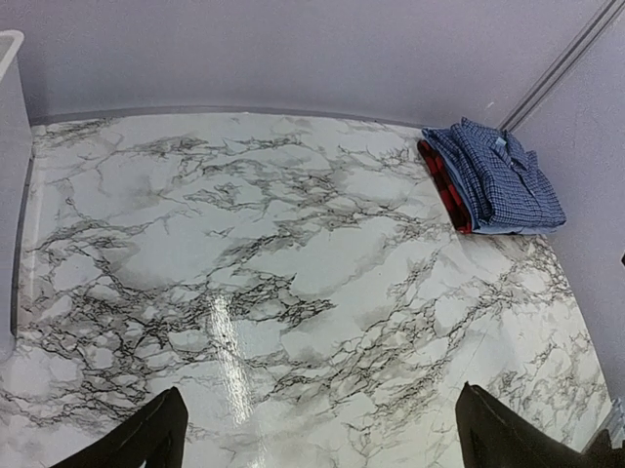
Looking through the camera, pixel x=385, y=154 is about 54.2 centimeters away.
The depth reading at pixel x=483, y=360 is 39.8 centimeters.
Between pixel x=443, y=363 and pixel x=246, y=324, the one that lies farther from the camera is pixel x=443, y=363.
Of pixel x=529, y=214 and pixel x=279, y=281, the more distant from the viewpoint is pixel x=529, y=214.
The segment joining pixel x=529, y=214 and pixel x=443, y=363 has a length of 28.8 centimeters.
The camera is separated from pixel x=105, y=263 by 30.1 centimeters.
